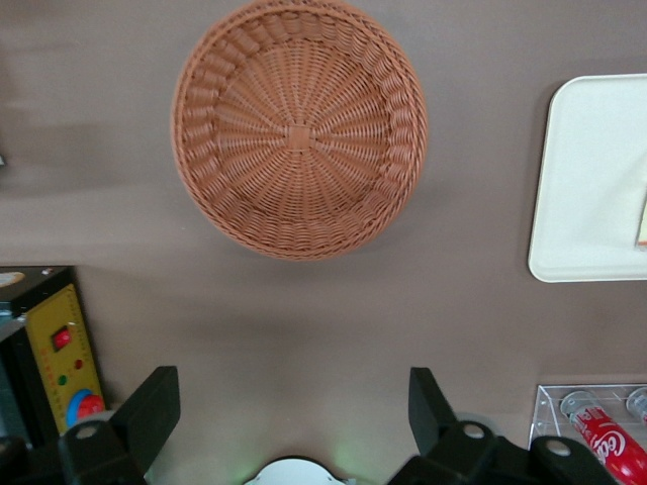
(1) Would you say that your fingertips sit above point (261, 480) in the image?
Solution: Yes.
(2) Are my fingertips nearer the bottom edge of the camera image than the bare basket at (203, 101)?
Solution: Yes.
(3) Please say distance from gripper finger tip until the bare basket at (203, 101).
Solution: My estimate: 15.6 inches.
